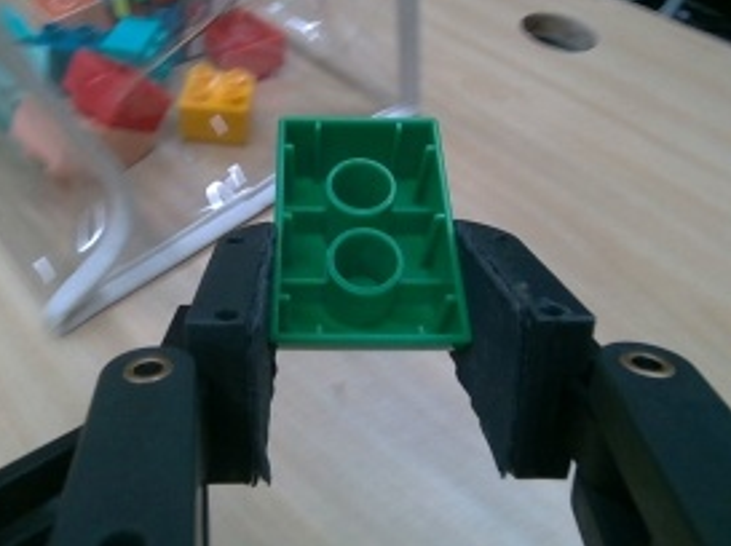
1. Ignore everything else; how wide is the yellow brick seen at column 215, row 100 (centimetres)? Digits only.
3.2
